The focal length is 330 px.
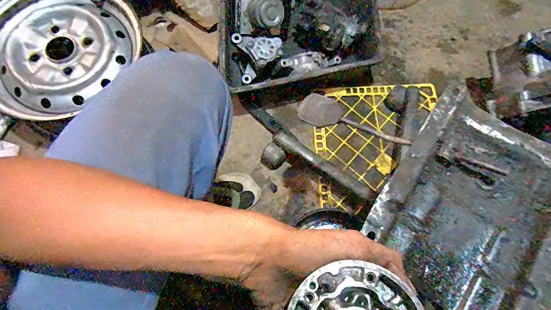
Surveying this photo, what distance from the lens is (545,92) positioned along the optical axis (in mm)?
612

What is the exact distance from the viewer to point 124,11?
75.7cm

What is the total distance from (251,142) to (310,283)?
612mm

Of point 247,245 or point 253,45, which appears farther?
point 253,45

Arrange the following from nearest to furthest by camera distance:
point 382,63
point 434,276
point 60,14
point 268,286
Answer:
point 268,286 → point 434,276 → point 60,14 → point 382,63

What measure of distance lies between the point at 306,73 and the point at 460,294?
54.4 cm

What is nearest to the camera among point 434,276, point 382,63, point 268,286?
point 268,286

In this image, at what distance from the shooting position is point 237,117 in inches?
31.80

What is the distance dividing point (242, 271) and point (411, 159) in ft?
0.72

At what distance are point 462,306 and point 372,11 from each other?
68.1 cm

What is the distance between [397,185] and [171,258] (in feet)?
0.77

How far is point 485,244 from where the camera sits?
347 mm

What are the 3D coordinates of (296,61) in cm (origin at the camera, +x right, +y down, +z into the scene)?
(4.9, -21.7, 76.7)

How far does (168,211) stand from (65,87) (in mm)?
585

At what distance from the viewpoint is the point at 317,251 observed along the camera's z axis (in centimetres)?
24.0

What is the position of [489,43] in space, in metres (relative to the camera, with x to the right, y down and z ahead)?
(0.582, -0.303, 0.892)

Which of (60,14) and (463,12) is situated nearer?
(60,14)

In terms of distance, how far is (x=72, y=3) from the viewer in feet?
2.43

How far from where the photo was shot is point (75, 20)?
0.72 meters

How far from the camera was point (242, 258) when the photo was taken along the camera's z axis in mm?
259

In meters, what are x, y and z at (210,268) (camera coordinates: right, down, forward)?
(-0.052, 0.092, 0.266)

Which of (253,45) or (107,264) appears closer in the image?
(107,264)

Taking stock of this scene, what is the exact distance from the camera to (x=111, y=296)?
1.202 ft
